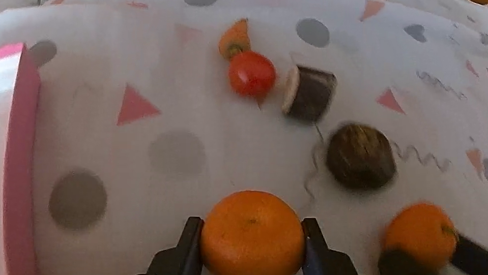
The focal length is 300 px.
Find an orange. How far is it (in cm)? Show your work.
Location: (253, 240)
Endpoints: (200, 242), (304, 242)
Span in the image = 304 − 200 = 104 px
Physical span ≈ 3.7 cm
Depth = focal length × physical span / span in the image = 300 × 3.7 / 104 = 10.7 cm
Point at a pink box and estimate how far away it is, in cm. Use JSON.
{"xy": [24, 158], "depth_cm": 11.6}
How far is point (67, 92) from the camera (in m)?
0.15
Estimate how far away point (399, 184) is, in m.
0.17
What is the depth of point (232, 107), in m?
0.18
